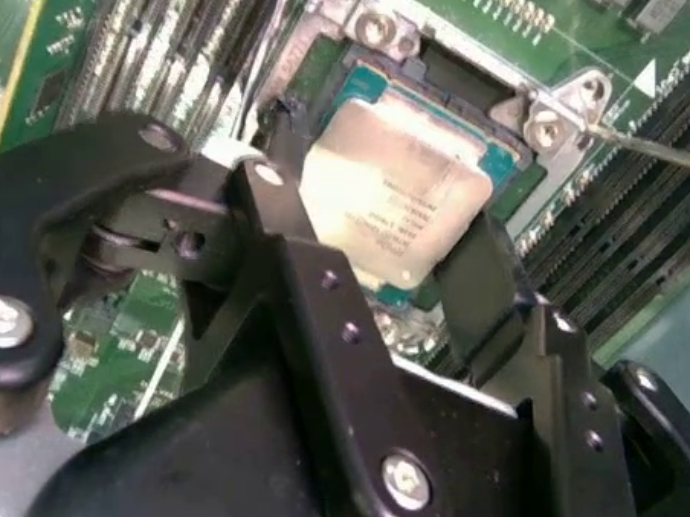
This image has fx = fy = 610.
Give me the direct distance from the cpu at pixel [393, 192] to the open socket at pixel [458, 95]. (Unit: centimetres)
Estimated: 2.7cm.

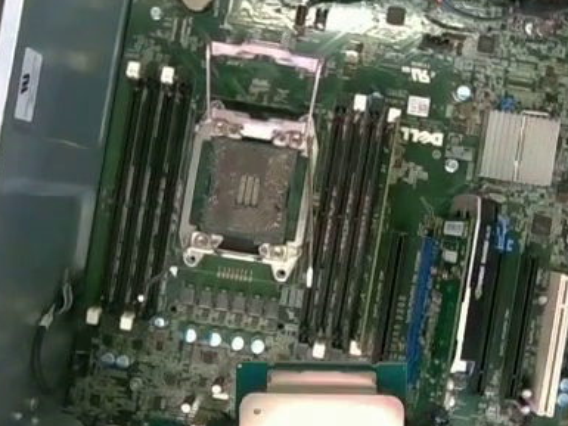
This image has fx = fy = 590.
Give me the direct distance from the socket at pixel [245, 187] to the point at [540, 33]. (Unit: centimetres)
Estimated: 20.7cm.

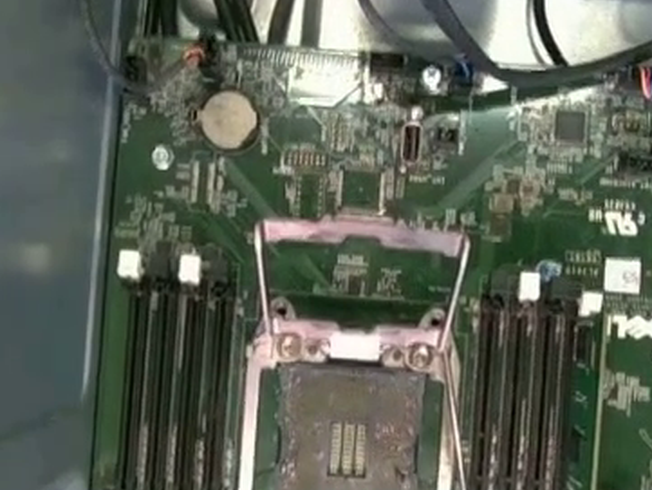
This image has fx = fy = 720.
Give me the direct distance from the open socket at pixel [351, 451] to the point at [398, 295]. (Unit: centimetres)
Estimated: 5.8cm.

